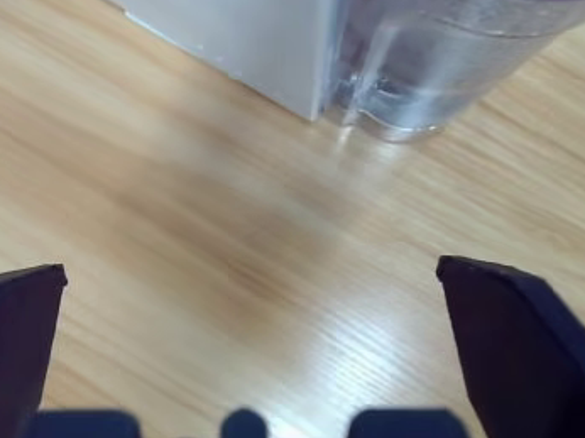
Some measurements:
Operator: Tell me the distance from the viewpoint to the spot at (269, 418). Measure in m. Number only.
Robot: 0.284
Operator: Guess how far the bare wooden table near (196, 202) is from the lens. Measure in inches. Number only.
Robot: 11.6
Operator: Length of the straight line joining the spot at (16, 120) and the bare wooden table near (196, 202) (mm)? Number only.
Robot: 120
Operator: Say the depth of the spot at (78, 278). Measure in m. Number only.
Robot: 0.291
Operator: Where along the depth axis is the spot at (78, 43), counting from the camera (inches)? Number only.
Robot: 11.8
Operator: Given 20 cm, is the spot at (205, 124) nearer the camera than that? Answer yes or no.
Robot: no
